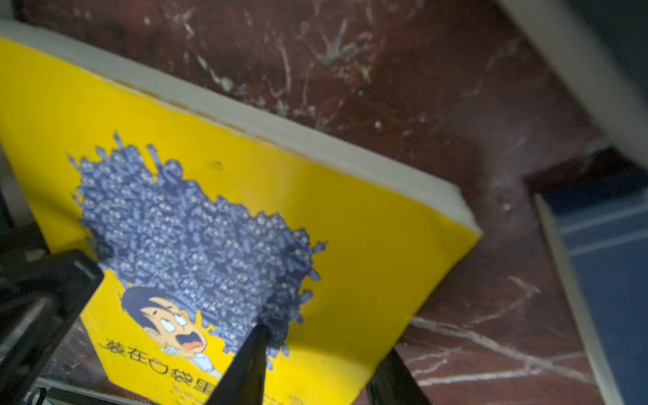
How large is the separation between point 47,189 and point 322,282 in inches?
4.12

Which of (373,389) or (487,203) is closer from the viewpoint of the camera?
(487,203)

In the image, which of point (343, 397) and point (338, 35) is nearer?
point (338, 35)

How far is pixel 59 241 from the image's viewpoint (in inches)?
3.85

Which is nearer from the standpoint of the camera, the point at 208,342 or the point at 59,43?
the point at 59,43

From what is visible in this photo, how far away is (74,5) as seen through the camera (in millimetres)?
65

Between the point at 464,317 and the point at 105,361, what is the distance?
19.6 cm

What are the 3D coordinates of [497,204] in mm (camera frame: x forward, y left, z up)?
(64, -44, 0)

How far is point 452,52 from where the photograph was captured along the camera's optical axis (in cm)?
5.1

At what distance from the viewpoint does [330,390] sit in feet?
0.305

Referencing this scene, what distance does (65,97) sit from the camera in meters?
0.063

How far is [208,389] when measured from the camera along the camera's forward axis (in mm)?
122

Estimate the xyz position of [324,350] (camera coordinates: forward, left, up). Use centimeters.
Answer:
(8.4, 0.0, -4.7)

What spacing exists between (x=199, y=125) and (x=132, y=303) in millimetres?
92

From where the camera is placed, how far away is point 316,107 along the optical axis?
63mm

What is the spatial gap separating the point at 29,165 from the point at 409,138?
12.5cm

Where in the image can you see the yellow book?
[348, 226]

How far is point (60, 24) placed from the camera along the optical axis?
0.069 metres
